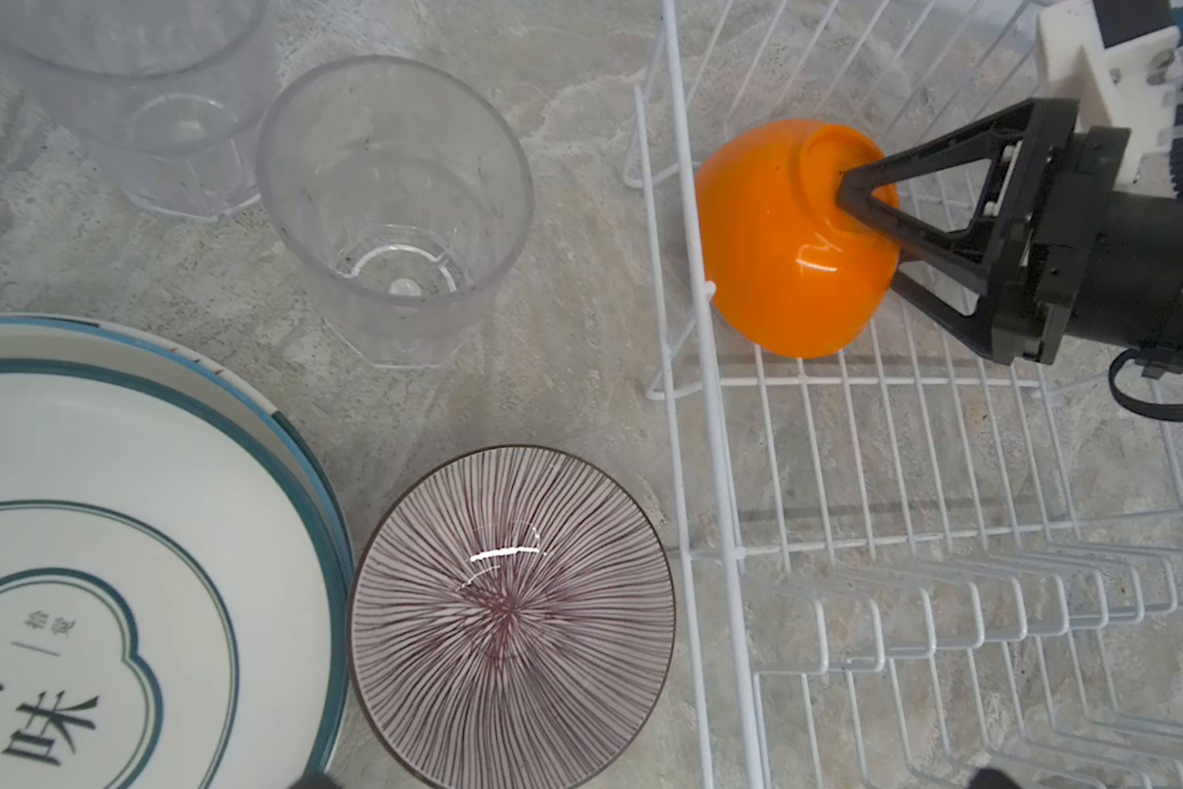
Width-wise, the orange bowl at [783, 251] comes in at 7 cm.
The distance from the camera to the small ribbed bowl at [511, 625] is 27 cm.
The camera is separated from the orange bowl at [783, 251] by 28 cm.
